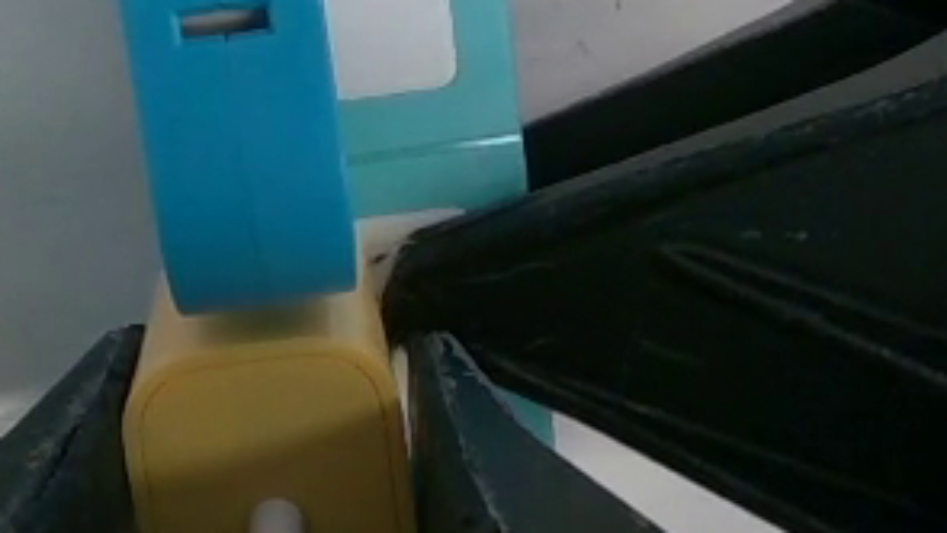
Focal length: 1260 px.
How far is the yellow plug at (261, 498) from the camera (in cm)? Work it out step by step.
Physical size ≈ 2.6 cm
Edges: (135, 512), (409, 482)
Size in the image = √((409 − 135)² + (512 − 482)²) = 276 px
Depth = focal length × physical size ÷ size in the image = 1260 × 2.6 ÷ 276 = 11.9 cm
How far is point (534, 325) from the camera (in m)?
0.152
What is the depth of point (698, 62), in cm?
18.8
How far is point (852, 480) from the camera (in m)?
0.146
